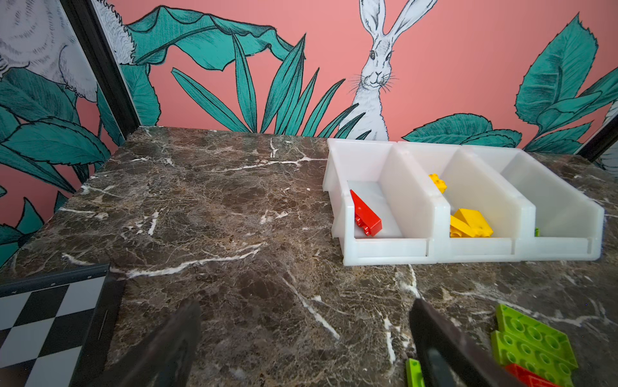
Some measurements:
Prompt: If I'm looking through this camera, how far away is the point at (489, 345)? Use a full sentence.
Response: The range from the camera to the point at (489, 345) is 234 mm.

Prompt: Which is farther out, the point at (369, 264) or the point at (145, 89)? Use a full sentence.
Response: As for the point at (369, 264) and the point at (145, 89), the farther away is the point at (145, 89).

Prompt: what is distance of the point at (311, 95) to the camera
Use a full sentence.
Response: In this image, the depth of the point at (311, 95) is roughly 488 mm.

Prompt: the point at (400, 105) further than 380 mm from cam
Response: Yep

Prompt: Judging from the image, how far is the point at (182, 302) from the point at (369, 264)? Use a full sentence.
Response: A straight line from the point at (182, 302) to the point at (369, 264) would be 213 mm long.

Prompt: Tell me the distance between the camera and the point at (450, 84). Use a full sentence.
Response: From where the picture was taken, the point at (450, 84) is about 494 mm away.

